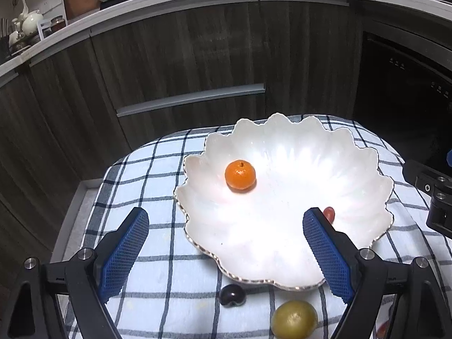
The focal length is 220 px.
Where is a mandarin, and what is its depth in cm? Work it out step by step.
Pixel: (241, 176)
Edges: (225, 179), (255, 173)
Size in the image = √((255 - 225)² + (179 - 173)²) = 31 px
Actual size ≈ 4.5 cm
Depth = focal length × actual size / size in the image = 220 × 4.5 / 31 = 31.9 cm
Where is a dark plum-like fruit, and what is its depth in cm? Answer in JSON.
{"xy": [232, 295], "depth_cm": 19.2}
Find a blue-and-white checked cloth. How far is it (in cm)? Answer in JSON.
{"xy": [165, 306], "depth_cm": 19.9}
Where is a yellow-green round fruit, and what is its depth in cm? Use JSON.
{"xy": [294, 321], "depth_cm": 14.5}
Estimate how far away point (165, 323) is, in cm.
18.1
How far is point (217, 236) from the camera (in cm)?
25.5
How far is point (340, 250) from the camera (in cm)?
7.2
